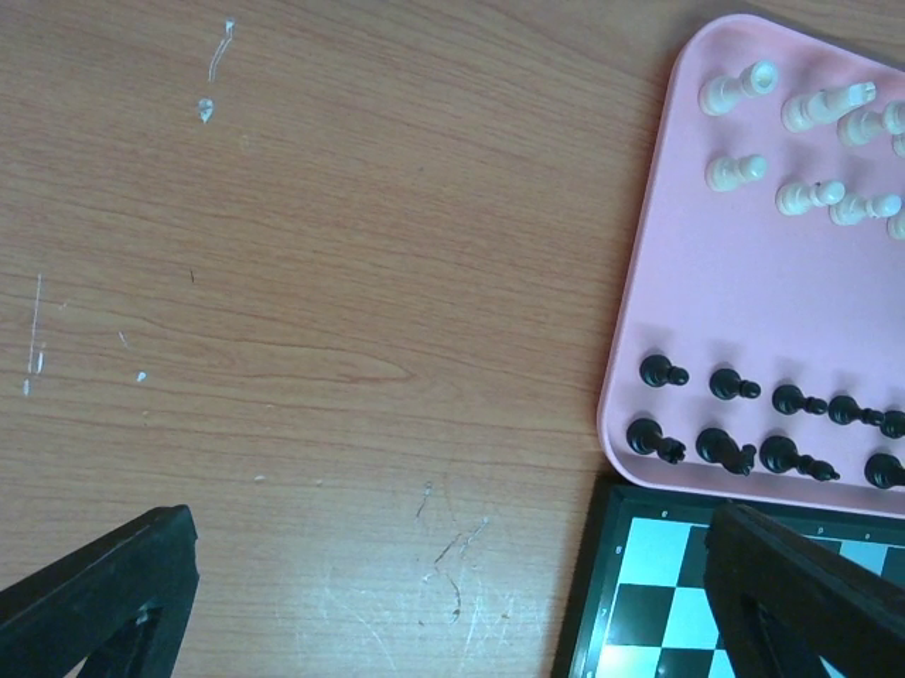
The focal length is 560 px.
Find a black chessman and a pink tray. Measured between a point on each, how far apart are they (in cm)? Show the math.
Black chessman: at (645, 438), depth ≈ 26.1 cm
Pink tray: at (743, 286), depth ≈ 27.3 cm
Difference across the image ≈ 9.1 cm
Depth difference = 27.3 - 26.1 = 1.2 cm
Total distance = sqrt(difference across the image^2 + depth difference^2) = sqrt(9.1^2 + 1.2^2) = 9.2 cm
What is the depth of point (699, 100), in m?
0.255
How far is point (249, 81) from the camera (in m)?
0.215
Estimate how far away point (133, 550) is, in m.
0.076
